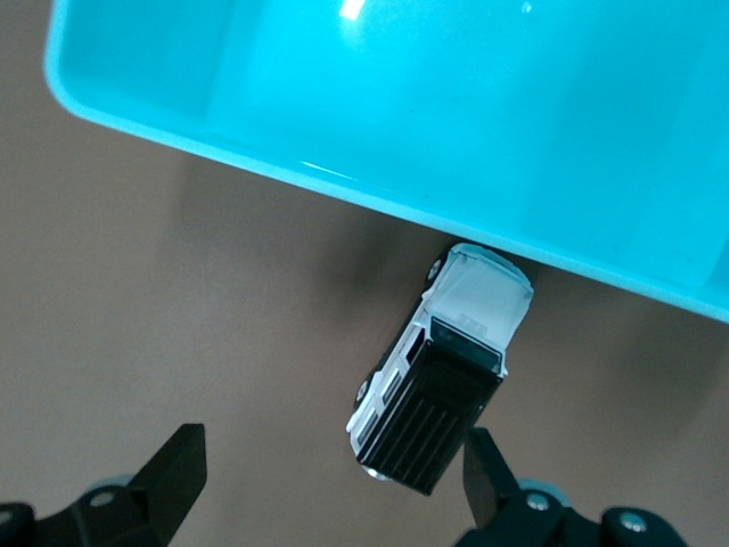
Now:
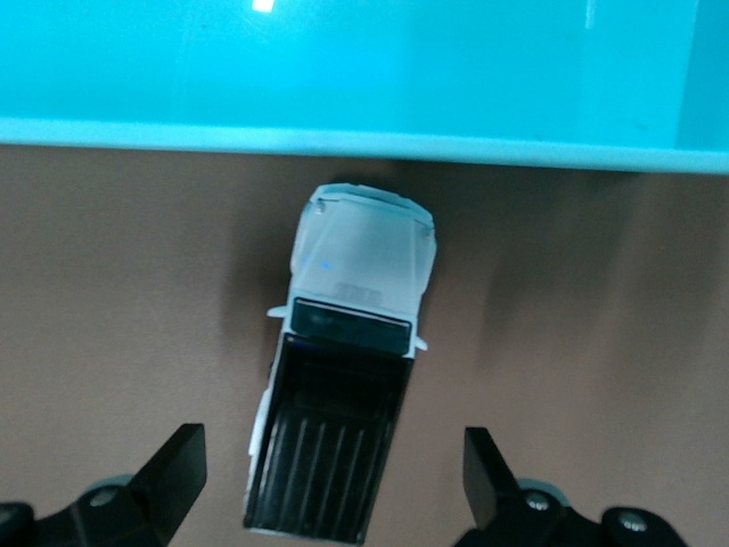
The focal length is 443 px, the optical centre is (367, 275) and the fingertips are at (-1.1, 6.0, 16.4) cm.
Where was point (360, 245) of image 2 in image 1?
[482, 293]
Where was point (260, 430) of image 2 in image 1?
[379, 394]
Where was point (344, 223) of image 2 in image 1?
[476, 275]
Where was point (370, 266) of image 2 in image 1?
[485, 308]
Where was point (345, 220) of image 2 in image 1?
[477, 273]
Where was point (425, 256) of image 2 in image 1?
[521, 311]
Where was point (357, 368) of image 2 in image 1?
[465, 374]
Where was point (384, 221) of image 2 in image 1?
[501, 281]
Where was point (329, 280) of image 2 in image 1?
[456, 311]
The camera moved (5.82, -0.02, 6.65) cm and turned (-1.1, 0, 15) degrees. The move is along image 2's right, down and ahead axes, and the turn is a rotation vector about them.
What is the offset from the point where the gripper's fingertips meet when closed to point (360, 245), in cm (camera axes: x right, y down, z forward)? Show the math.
Same point in image 1: (482, 293)
Lens distortion: small
With the camera's turn undone = (482, 293) rotated by (1.1, 0, -15) degrees = (482, 254)
Shift in x = 482 - 360 = 122 px
Pixels from centre = 482 - 367 = 115 px
Depth = (focal length · move right - pixels from centre · move ahead) / shift = (443 · 5.82 - 115 · 6.65) / 122 = (2578.26 - 764.75) / 122 = 1813.51 / 122 = 14.9 cm
Right of the camera = (x - centre x) · depth / focal length = (360 - 367) · 14.9 / 443 = -0.2 cm
Down from the camera = (y - centre y) · depth / focal length = (245 - 275) · 14.9 / 443 = -1.0 cm
Offset = (right, down, depth) - fingertips = (-0.2, -1.0, 14.9) - (-1.1, 6.0, 16.4) = (0.9, -7.0, -1.5) cm
Between the fingers? no
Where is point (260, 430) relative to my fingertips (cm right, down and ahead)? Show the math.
Same point in image 1: (379, 394)
Lens distortion: small
With the camera's turn undone = (379, 394) rotated by (1.1, 0, -15) degrees = (408, 378)
Shift in x = 408 - 260 = 148 px
Pixels from centre = 408 - 367 = 41 px
Depth = (focal length · move right - pixels from centre · move ahead) / shift = (443 · 5.82 - 41 · 6.65) / 148 = (2578.26 - 272.65) / 148 = 2305.61 / 148 = 15.6 cm
Right of the camera = (x - centre x) · depth / focal length = (260 - 367) · 15.6 / 443 = -3.8 cm
Down from the camera = (y - centre y) · depth / focal length = (430 - 275) · 15.6 / 443 = 5.5 cm
Offset = (right, down, depth) - fingertips = (-3.8, 5.5, 15.6) - (-1.1, 6.0, 16.4) = (-2.7, -0.5, -0.8) cm
Between the fingers? maybe
